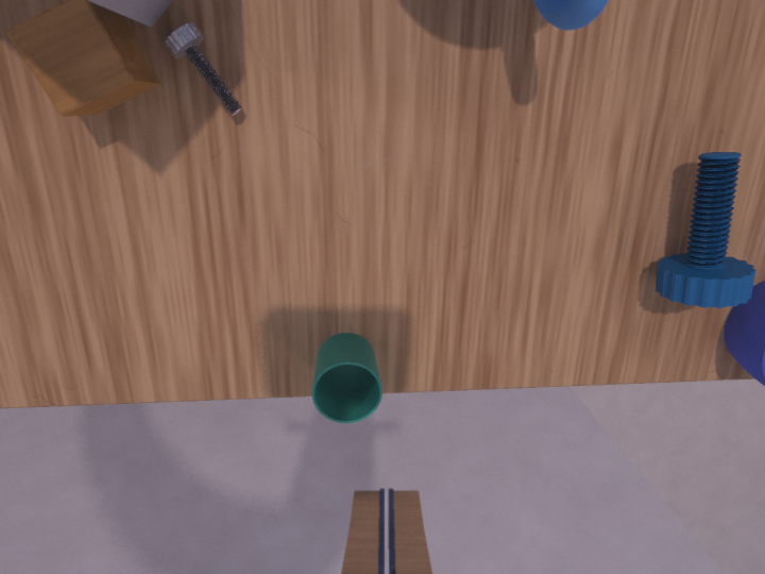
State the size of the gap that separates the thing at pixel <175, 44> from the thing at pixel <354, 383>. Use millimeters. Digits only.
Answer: 109
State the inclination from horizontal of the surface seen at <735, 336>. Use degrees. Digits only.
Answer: 80
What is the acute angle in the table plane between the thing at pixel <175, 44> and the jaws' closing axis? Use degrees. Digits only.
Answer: 56
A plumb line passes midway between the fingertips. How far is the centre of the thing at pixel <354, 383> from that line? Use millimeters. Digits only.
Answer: 20
